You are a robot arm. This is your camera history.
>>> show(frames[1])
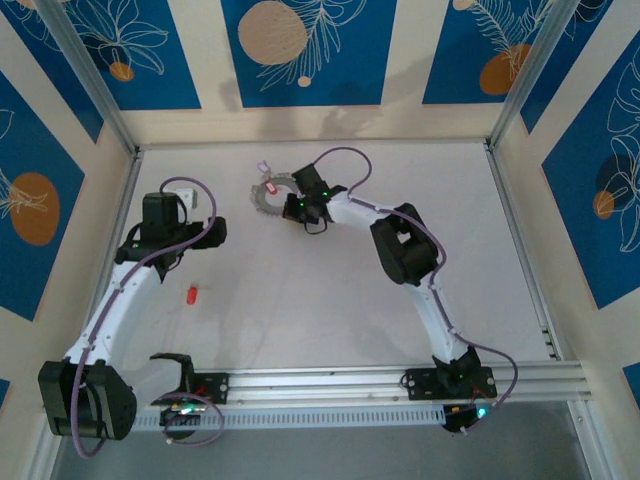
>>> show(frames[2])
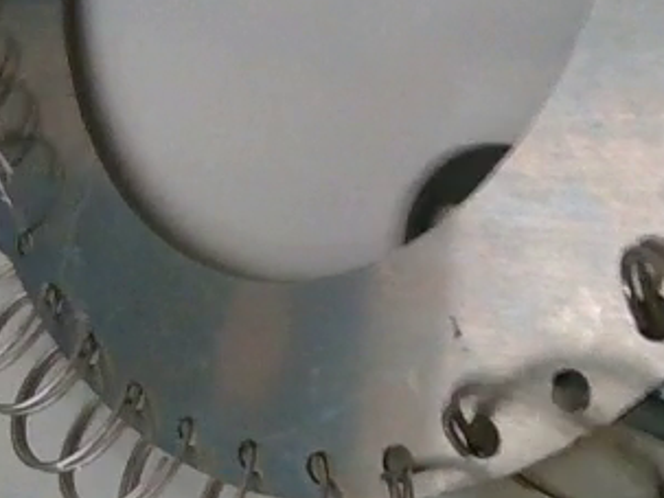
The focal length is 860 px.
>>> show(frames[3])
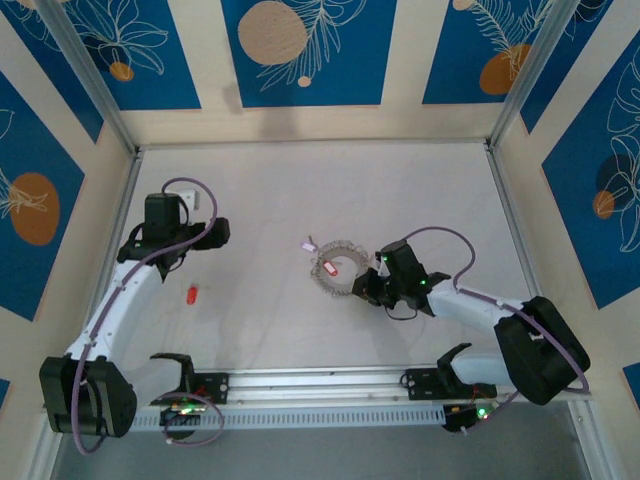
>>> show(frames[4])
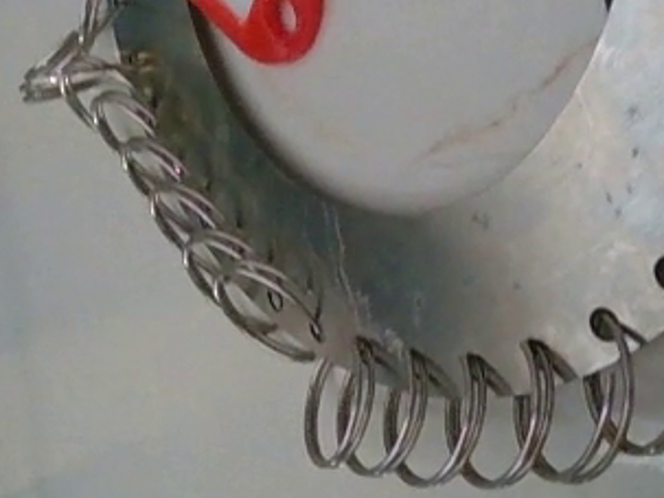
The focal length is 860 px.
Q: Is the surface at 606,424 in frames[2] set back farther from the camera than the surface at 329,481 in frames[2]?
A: no
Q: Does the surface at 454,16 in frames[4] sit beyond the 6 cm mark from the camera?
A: yes
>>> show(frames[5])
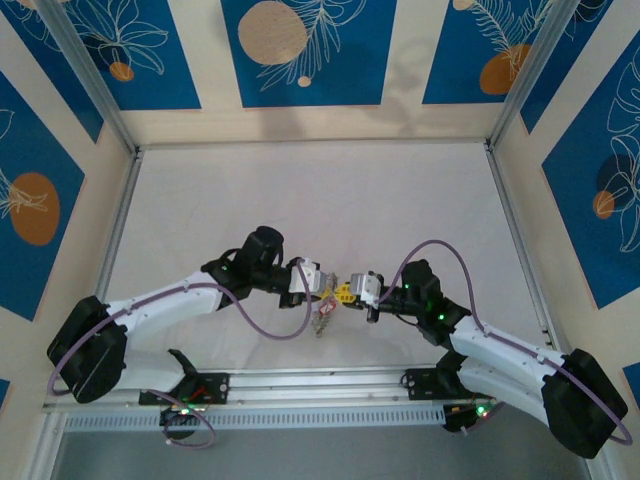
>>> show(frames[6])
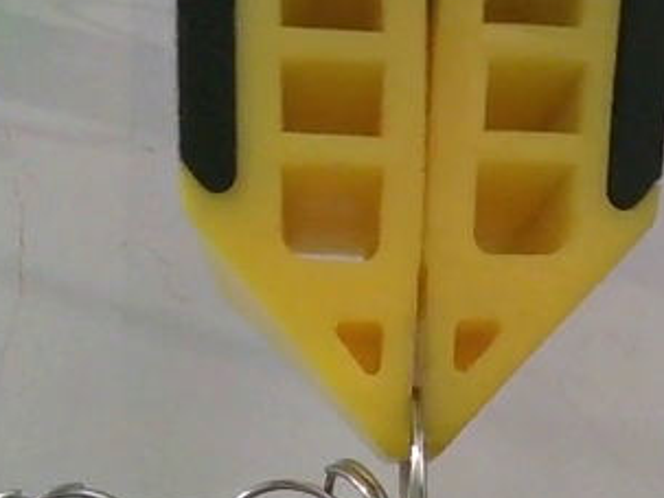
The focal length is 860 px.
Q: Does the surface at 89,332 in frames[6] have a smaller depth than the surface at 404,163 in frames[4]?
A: no
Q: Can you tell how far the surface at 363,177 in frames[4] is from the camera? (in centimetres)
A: 13.3
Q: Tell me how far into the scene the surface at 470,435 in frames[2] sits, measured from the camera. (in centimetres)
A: 9.2
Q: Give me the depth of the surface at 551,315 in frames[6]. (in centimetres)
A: 9.3
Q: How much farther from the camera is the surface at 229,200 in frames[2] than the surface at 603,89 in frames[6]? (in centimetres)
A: 2.8
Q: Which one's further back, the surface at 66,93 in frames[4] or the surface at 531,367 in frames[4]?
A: surface at 66,93 in frames[4]
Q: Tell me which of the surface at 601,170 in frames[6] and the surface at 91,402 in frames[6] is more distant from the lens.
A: surface at 91,402 in frames[6]
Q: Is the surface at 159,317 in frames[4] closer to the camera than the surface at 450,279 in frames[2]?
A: no
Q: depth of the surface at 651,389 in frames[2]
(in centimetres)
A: 8.1
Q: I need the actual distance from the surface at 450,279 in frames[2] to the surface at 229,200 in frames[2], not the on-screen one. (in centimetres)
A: 3.8
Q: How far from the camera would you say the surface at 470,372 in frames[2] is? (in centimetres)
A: 9.2
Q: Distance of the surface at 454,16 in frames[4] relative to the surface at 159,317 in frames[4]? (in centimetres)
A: 10.5
